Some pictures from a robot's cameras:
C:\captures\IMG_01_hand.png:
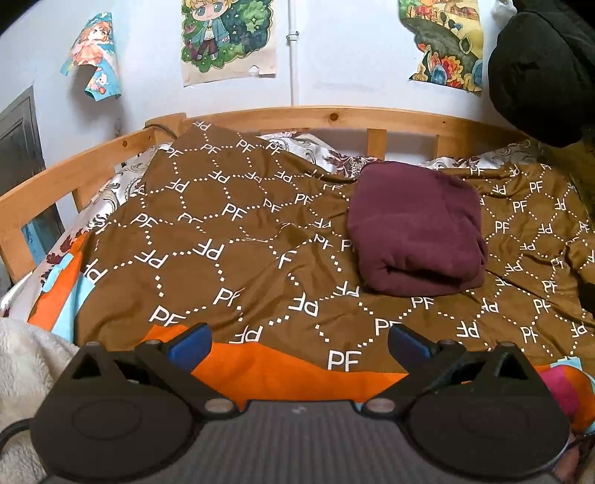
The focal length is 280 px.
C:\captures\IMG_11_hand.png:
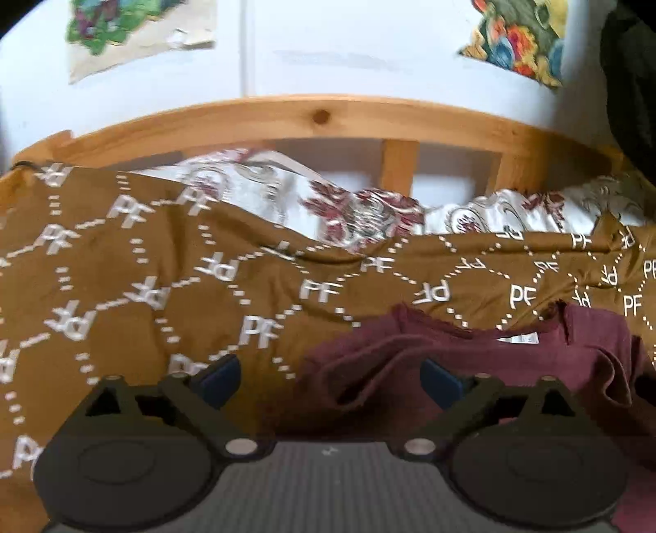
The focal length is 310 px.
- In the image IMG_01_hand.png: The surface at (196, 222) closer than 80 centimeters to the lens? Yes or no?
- yes
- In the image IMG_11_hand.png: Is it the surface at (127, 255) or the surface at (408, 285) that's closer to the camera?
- the surface at (127, 255)
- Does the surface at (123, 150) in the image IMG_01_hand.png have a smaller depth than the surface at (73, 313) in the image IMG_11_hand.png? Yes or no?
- no
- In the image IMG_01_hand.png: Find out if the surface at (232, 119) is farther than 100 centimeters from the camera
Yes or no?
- no
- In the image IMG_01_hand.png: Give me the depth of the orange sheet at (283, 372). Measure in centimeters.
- 23.7 centimeters
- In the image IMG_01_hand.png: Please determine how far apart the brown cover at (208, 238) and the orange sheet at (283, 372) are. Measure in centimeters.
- 19.5 centimeters
